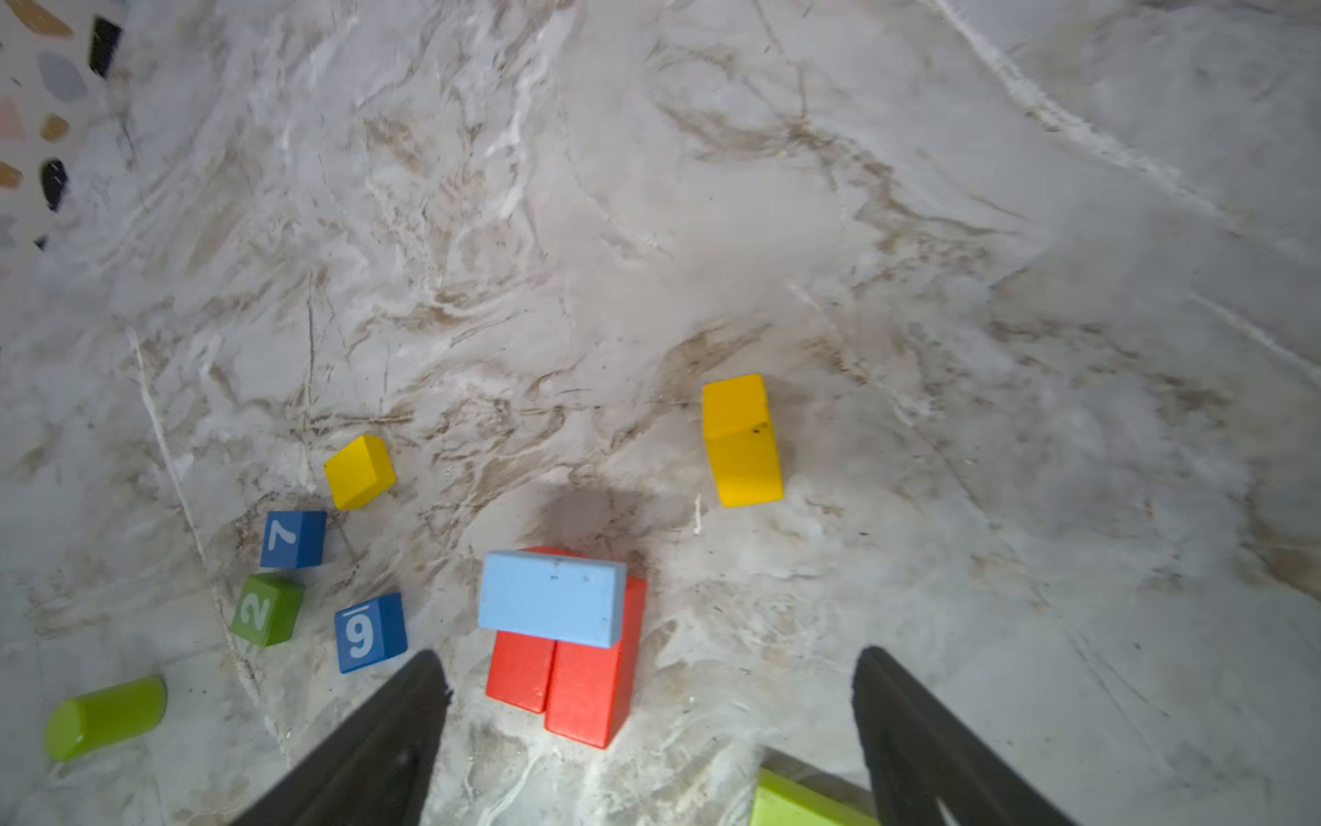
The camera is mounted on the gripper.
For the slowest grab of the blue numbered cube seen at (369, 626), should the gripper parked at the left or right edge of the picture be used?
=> right
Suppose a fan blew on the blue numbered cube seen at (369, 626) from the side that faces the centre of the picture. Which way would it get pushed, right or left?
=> left
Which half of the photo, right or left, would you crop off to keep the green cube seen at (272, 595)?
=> right
